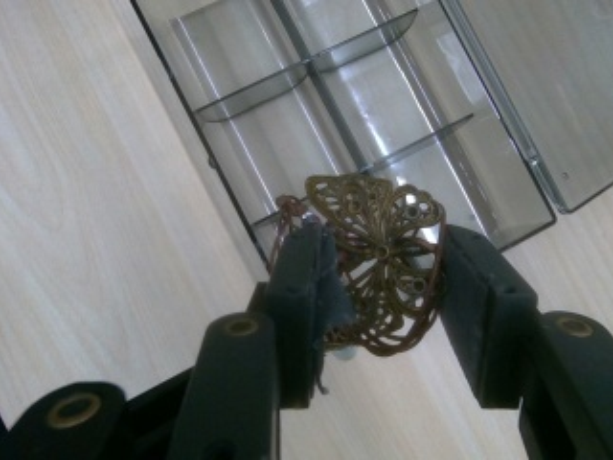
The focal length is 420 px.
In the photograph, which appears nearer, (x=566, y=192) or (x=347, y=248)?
(x=347, y=248)

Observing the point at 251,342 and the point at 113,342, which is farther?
the point at 113,342

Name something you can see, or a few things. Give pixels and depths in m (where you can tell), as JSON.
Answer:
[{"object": "clear compartmented plastic box", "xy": [472, 115]}, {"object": "brass filigree ornament", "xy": [382, 263], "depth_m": 0.095}]

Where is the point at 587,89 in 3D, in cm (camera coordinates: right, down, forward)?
(16.0, -8.1, 22.3)

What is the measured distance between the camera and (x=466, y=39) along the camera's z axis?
0.733ft

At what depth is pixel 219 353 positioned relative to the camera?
6.3cm

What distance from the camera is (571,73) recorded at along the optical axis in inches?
8.80

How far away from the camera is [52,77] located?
22.3 cm

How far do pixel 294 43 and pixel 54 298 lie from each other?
0.18m

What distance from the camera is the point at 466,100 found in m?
0.22

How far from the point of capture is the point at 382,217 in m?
0.10

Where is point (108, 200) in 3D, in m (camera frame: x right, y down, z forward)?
(-0.100, -0.015, 0.219)

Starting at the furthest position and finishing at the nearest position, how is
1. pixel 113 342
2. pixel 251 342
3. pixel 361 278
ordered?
1. pixel 113 342
2. pixel 361 278
3. pixel 251 342

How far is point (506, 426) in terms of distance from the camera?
21.4cm

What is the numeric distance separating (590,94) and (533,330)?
22.1cm

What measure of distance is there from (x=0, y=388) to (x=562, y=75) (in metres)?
0.34

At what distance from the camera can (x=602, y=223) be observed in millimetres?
220
